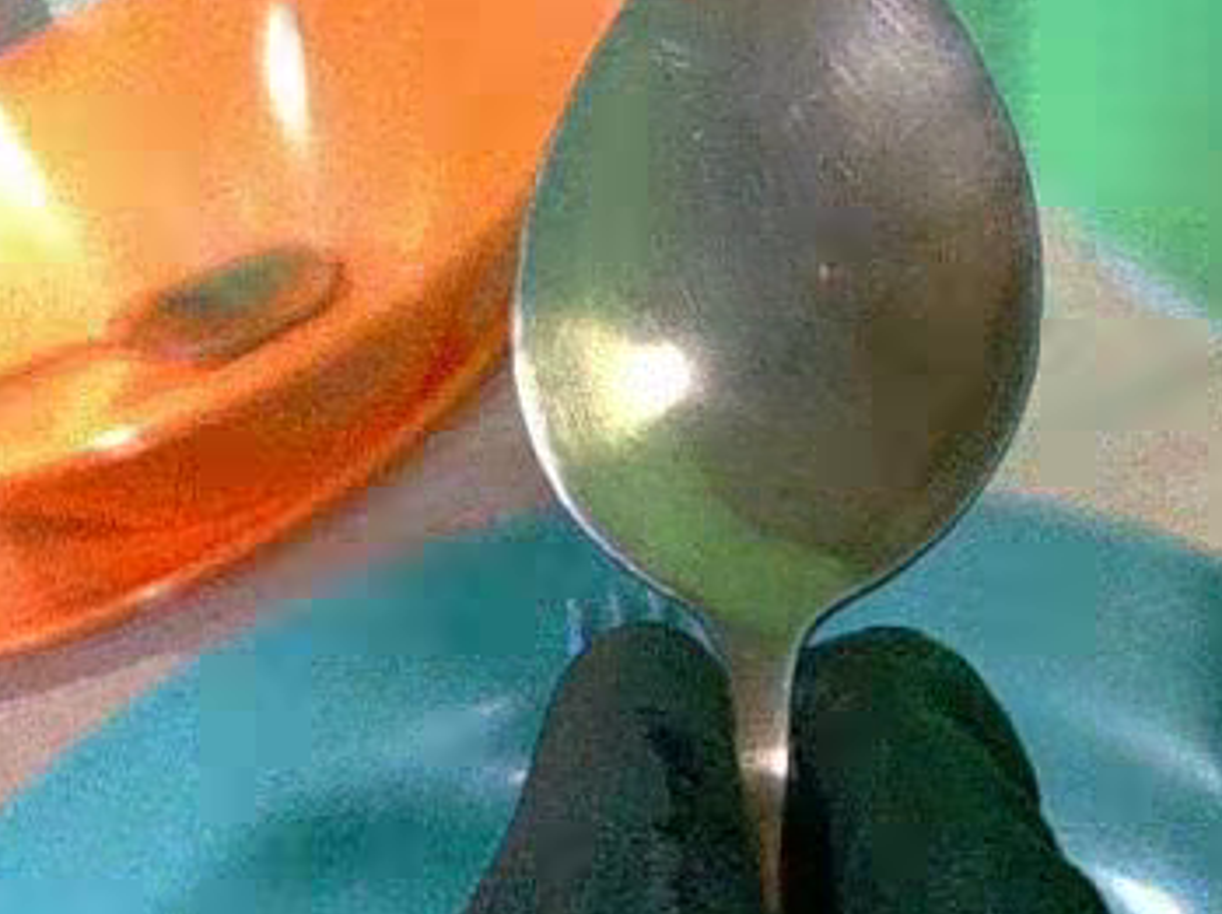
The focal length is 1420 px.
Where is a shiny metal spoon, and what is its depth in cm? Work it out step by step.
Position in the image: (779, 285)
Opposite edges: (522, 235), (986, 488)
Apparent size = √((986 − 522)² + (488 − 235)²) = 528 px
Actual size ≈ 4.2 cm
Distance from the camera = focal length × actual size / apparent size = 1420 × 4.2 / 528 = 11.3 cm
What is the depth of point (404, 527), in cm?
25.0
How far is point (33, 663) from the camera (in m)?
0.248
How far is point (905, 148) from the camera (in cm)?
10.9
